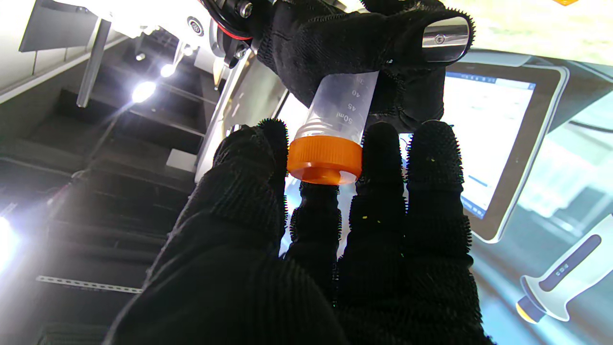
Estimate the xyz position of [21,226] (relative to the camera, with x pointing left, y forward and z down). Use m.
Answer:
(2.298, 2.087, 0.449)

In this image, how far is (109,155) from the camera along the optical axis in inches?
129.84

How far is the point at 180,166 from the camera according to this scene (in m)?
3.668

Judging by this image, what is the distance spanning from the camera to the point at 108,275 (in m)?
2.032

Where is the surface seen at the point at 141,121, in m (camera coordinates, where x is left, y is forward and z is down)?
(2.374, 3.799, -0.733)

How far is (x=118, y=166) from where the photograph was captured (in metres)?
3.197

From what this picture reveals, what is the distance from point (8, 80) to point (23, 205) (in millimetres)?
1560

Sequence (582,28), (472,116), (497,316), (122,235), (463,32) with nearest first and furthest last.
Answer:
(463,32), (582,28), (497,316), (472,116), (122,235)

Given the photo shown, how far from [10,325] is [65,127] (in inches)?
109.20

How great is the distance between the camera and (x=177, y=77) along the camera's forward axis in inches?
157.64

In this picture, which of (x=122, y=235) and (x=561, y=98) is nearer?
(x=561, y=98)

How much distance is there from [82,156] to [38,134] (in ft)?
2.055

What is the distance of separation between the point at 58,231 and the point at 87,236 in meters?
0.222

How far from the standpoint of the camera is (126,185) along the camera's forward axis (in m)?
2.987

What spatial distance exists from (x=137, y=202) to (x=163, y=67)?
2128 millimetres

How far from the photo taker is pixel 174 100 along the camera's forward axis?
3.976m

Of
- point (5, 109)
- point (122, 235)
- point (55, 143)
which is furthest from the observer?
point (55, 143)

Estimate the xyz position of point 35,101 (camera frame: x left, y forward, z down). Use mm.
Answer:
(3191, 3049, -833)

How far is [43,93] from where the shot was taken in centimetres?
313.1

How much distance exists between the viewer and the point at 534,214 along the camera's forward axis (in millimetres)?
492

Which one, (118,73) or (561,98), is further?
(118,73)

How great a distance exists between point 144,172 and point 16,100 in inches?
57.86

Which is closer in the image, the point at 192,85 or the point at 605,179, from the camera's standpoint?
the point at 605,179
